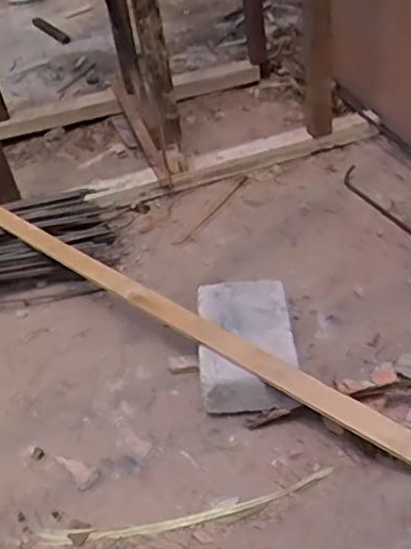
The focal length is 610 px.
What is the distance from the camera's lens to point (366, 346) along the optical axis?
1.341m

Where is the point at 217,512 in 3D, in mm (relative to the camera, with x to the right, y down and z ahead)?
(21, 426, 1061)

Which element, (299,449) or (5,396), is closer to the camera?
(299,449)

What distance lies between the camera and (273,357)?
117.8 centimetres

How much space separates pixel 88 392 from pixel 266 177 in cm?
92.5

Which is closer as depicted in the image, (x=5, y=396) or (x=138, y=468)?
(x=138, y=468)

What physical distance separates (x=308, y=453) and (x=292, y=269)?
582 mm

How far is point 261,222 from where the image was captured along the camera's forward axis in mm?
1764

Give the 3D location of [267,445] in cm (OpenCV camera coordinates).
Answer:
(12.1, 33.1, 115.5)

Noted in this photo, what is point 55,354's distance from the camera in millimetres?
1481

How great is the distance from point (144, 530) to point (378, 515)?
414 millimetres

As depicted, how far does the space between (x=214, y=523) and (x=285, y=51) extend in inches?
77.90

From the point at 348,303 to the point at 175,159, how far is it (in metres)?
0.732

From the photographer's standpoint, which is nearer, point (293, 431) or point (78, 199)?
point (293, 431)

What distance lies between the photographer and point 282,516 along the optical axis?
1.009m

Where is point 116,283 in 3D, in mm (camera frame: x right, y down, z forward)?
(-198, 22, 1397)

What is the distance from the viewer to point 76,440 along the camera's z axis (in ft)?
4.101

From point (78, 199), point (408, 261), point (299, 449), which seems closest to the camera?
point (299, 449)

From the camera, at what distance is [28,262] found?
5.222 ft

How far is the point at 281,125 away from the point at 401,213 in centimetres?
66.6

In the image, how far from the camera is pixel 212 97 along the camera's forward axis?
2.396 metres

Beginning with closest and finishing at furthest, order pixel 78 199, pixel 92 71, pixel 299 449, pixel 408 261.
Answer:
pixel 299 449 → pixel 408 261 → pixel 78 199 → pixel 92 71

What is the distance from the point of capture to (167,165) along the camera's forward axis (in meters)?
1.881
